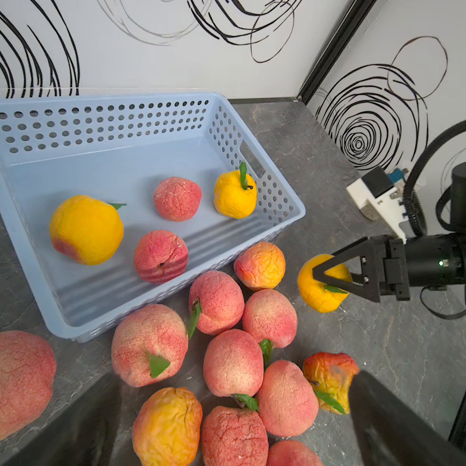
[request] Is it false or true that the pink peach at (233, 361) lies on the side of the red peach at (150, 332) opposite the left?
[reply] True.
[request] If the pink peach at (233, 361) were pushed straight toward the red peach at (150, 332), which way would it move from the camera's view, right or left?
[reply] Left.
